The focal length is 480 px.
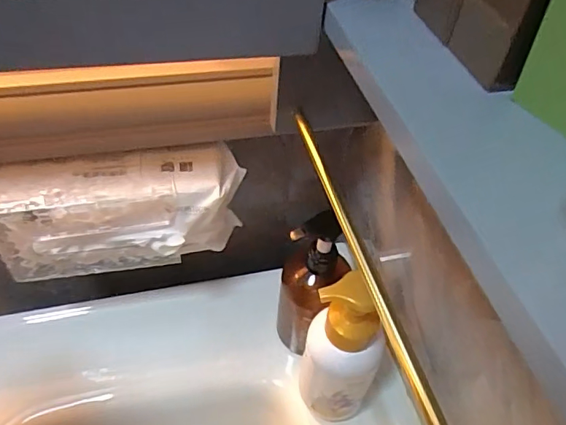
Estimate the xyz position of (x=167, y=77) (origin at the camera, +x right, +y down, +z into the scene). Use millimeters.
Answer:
(-104, -121, 432)

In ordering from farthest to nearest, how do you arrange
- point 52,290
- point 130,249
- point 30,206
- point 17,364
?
point 52,290
point 17,364
point 130,249
point 30,206

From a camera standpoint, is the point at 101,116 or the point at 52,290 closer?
the point at 101,116

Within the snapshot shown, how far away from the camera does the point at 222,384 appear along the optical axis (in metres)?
0.570

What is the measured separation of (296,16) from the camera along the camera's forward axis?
0.318m

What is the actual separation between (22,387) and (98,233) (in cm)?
25.5

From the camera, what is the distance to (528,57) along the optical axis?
0.237 metres

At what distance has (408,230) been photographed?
480 millimetres

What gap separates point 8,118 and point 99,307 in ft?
0.870

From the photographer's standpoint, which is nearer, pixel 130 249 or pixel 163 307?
pixel 130 249

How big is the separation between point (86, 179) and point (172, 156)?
8.5 centimetres

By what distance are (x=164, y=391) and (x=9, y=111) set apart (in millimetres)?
349

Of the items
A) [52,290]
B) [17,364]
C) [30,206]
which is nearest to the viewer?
[30,206]

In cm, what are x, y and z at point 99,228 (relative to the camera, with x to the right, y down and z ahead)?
(-17.7, 1.6, 46.0)

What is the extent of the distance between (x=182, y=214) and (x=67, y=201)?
10.5 cm

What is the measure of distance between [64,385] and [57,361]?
30 mm

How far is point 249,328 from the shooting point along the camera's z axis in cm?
61.6

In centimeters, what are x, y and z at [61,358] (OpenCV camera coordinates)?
(-27.1, 17.9, 58.3)

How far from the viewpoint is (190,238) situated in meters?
0.506

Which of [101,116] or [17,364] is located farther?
[17,364]

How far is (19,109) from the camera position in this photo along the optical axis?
41.9 centimetres

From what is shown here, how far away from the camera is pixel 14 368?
0.570 meters

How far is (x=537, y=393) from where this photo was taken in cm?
32.7
